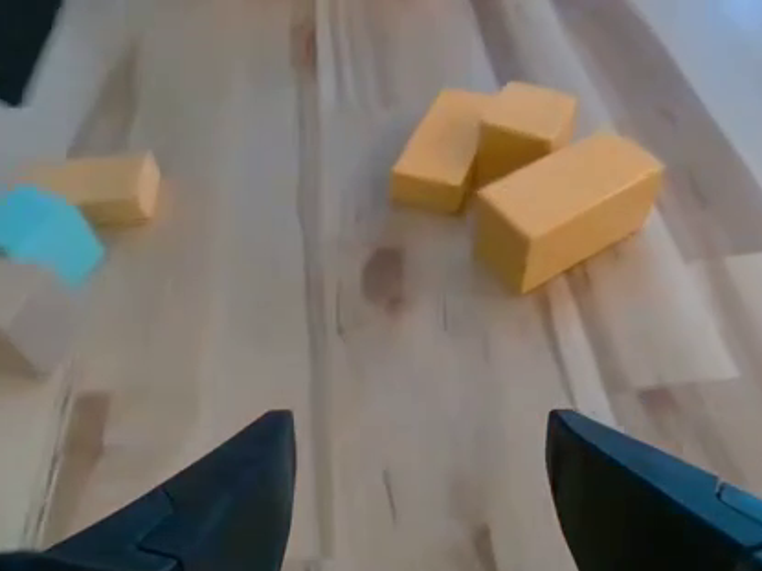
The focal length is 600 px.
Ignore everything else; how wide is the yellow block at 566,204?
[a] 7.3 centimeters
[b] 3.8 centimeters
[b]
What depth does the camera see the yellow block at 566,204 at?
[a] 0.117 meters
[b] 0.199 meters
[b]
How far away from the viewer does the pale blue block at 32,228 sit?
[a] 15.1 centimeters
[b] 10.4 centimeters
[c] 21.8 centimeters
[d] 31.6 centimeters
[c]
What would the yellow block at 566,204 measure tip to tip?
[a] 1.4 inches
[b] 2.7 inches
[b]
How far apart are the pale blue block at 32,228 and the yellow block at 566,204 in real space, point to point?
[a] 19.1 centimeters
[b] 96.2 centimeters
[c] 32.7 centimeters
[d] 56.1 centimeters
[a]
